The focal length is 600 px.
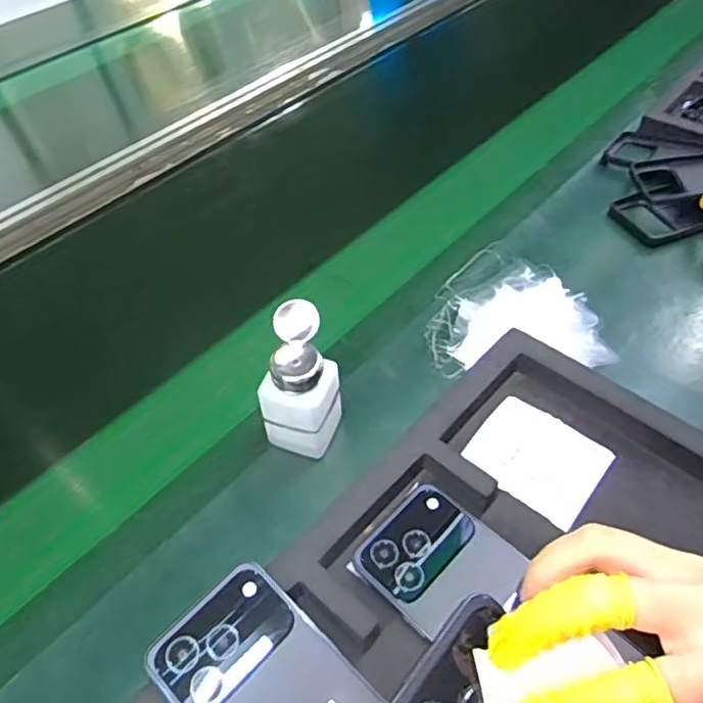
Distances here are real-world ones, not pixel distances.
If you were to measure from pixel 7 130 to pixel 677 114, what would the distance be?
95.13 inches

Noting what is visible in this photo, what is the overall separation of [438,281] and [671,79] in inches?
21.58

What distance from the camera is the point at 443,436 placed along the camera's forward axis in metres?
0.406

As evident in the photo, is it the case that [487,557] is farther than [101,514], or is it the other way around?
[101,514]

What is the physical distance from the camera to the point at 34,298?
0.756m

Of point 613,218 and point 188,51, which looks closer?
point 613,218

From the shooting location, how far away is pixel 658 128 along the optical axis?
76.7 centimetres

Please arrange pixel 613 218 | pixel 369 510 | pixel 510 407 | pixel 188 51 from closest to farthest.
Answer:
pixel 369 510 → pixel 510 407 → pixel 613 218 → pixel 188 51

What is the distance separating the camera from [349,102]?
1013 mm

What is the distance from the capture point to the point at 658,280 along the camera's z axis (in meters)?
0.634

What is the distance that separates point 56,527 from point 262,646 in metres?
0.240

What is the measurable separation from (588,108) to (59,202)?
75.0 centimetres

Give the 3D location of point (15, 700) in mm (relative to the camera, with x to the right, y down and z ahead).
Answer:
(-224, 233, 398)

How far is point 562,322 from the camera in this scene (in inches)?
21.54

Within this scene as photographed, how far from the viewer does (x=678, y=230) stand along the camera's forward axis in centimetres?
66.8

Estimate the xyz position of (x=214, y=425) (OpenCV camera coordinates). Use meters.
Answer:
(-0.122, 0.066, 0.527)

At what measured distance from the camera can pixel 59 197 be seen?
766 mm

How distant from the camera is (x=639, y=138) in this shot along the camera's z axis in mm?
778

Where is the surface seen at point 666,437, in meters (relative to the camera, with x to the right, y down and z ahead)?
(0.209, 0.057, 0.396)

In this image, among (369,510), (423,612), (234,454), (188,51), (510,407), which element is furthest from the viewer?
(188,51)

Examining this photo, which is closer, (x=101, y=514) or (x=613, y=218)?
(x=101, y=514)

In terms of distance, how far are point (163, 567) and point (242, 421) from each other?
135mm

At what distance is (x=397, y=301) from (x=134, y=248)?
406 mm
